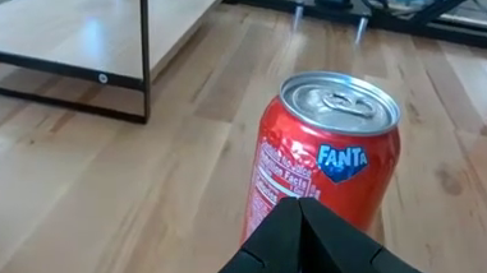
The gripper's remaining advance to be level with the upright red Fanta can at pixel (330, 154) is 0.06 meters.
To center on the upright red Fanta can at pixel (330, 154), the arm must translate right.
